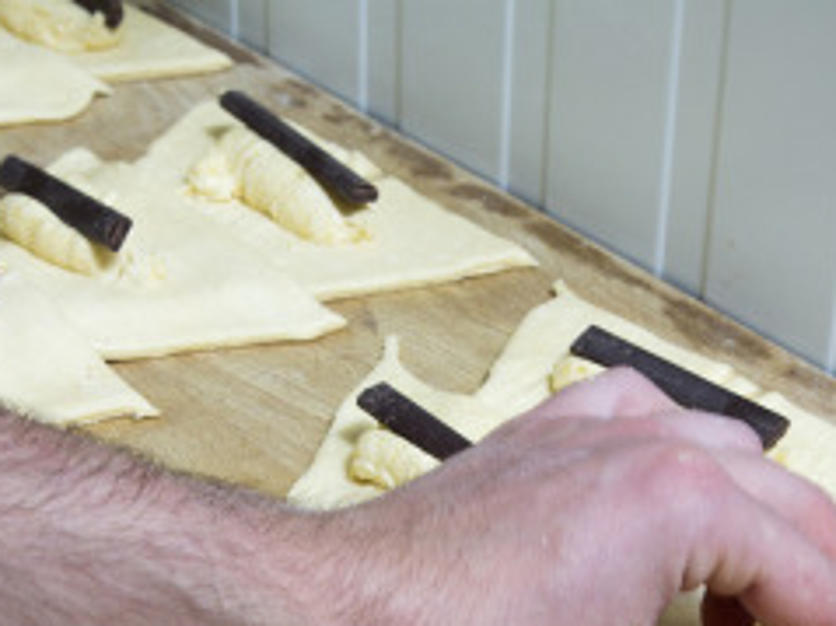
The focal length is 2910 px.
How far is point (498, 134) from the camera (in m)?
1.153
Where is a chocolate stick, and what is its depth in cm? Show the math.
Position in the image: (680, 382)
Edges: (578, 337), (785, 431)
Size in the image = sqrt((785 - 578)^2 + (431 - 337)^2) = 227 px
True size: about 7.4 cm
Distance = focal length * true size / size in the image = 2910 * 7.4 / 227 = 94.9 cm
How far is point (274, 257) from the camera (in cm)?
107.9
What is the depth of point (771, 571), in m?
0.765
